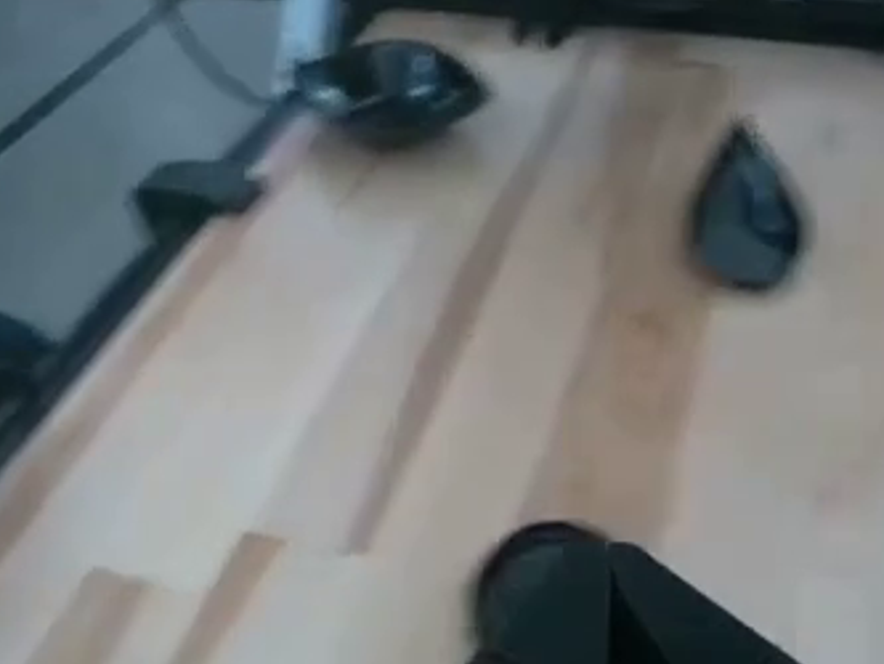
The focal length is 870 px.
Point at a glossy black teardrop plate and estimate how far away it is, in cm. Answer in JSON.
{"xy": [747, 216], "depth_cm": 36.7}
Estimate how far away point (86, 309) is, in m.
0.366
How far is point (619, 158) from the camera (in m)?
0.425
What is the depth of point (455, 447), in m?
0.309
